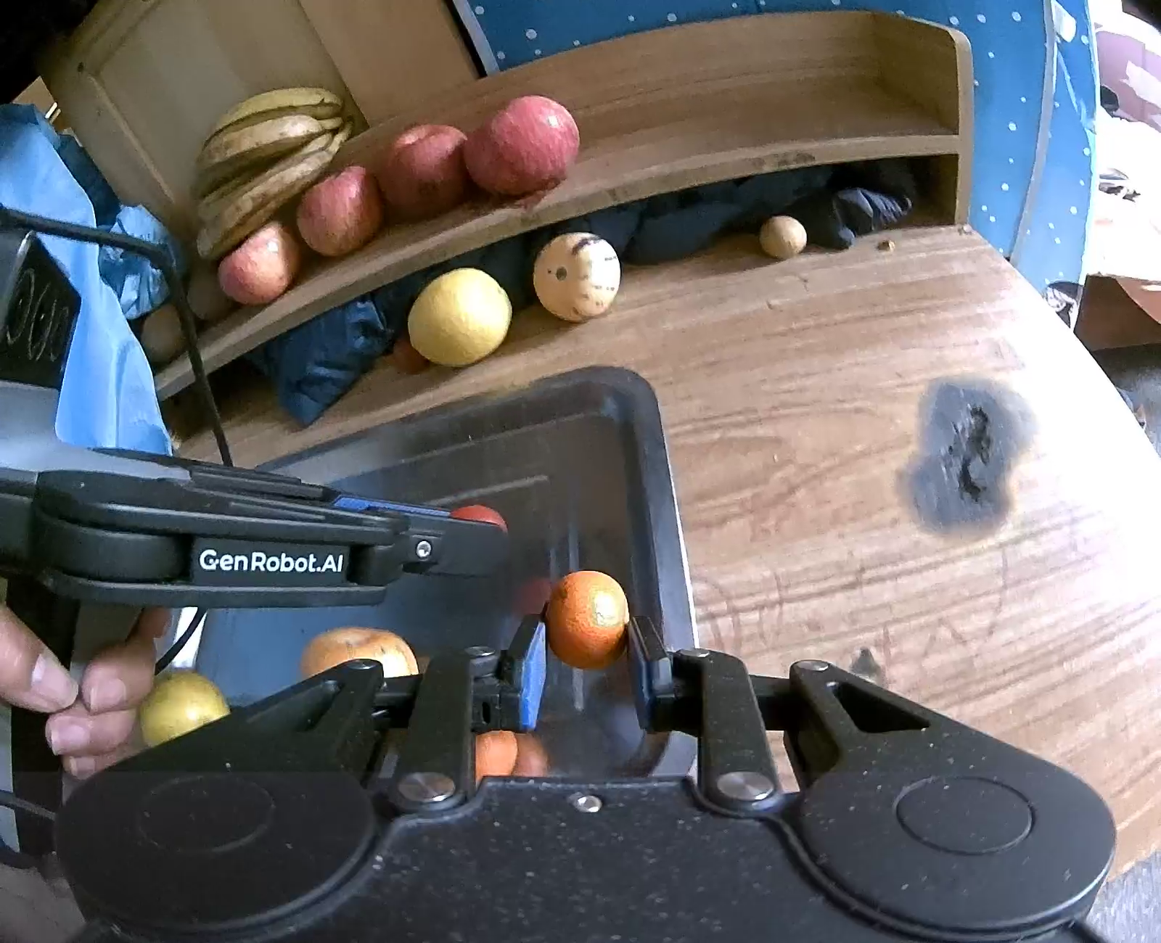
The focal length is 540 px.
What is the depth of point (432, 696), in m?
0.078
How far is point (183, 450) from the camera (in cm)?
40.4
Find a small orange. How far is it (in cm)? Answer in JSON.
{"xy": [586, 619], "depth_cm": 14.1}
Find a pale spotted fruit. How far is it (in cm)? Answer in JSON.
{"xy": [577, 276], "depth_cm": 27.7}
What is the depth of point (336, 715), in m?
0.069
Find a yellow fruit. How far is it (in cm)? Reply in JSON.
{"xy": [182, 704], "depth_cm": 18.6}
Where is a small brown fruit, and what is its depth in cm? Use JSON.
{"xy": [784, 236], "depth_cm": 27.6}
